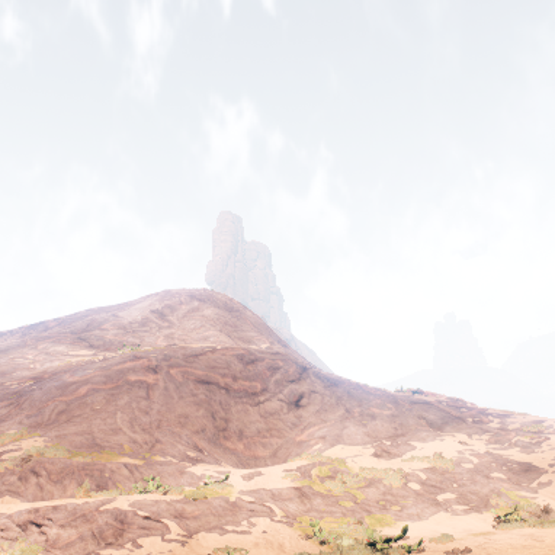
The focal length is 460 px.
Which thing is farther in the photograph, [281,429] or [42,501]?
[281,429]

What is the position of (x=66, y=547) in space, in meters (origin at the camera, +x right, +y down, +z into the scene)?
(-4.92, 6.37, 10.46)

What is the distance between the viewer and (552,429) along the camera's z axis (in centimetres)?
2111

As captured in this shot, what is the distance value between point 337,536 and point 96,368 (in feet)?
54.4

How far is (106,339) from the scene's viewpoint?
3559cm

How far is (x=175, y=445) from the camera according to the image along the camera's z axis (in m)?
18.2

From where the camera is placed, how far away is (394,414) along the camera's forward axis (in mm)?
22837

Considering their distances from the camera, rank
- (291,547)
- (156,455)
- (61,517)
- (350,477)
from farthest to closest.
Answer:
(156,455), (350,477), (61,517), (291,547)

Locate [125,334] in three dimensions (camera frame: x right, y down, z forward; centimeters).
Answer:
(-1142, 482, 3641)

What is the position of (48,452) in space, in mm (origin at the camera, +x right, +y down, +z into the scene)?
(-7470, 5911, 15295)

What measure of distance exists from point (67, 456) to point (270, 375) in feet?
39.6

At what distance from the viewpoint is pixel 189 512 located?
39.9 feet

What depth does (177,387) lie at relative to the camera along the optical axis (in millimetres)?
22611

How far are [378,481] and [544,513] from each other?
5367 millimetres

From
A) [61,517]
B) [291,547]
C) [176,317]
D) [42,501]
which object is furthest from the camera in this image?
[176,317]

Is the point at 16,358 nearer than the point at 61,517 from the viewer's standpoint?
No

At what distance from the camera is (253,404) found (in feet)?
76.8

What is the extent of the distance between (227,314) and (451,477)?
29.7m

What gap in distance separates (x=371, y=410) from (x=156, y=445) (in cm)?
1122

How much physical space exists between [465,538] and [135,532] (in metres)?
8.28

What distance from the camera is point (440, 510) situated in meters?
13.4

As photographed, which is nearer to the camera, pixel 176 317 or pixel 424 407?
pixel 424 407

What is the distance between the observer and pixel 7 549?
1035 centimetres
